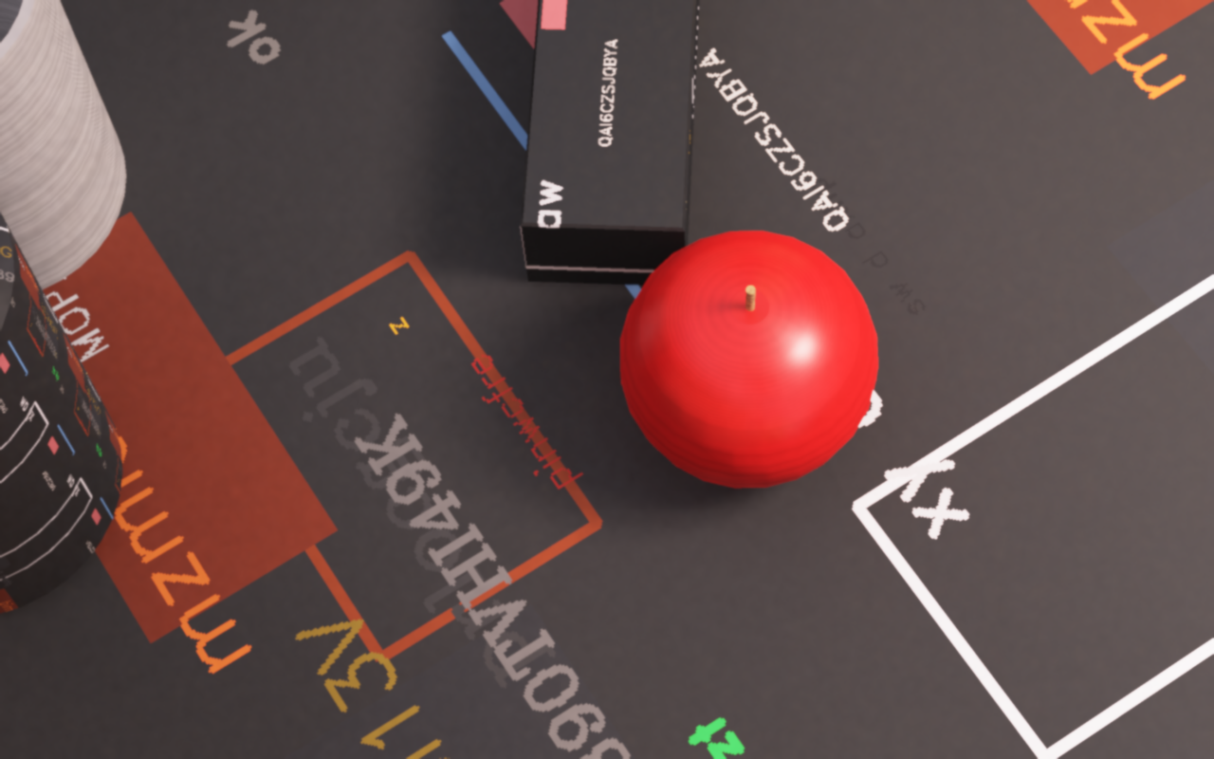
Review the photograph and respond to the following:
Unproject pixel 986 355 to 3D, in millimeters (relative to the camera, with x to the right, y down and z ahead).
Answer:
(110, -7, 732)

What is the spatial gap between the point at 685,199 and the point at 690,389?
0.071m

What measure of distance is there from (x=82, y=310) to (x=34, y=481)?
0.105 metres

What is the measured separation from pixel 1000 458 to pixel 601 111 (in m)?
0.151

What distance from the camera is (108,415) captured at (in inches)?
28.24

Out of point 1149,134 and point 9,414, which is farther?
point 1149,134

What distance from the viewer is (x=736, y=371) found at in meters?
0.665

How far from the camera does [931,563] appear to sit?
0.706 m

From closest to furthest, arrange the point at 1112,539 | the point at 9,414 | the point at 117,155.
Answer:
1. the point at 9,414
2. the point at 1112,539
3. the point at 117,155

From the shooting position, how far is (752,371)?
664mm

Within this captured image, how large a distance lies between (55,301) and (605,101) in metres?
0.174

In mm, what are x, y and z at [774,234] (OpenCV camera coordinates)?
(46, -39, 691)

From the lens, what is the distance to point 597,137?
0.725 metres

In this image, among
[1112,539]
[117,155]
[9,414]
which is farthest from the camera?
[117,155]

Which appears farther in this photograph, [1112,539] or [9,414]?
[1112,539]

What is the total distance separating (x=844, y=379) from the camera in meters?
0.673

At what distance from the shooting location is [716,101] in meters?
0.770

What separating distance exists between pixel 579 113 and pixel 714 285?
0.084 m

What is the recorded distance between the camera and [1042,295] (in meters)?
0.739

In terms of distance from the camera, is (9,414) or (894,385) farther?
(894,385)

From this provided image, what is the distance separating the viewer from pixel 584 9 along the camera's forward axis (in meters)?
0.742

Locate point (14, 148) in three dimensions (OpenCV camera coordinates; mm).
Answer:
(-161, -63, 688)

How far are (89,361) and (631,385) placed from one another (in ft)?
0.549
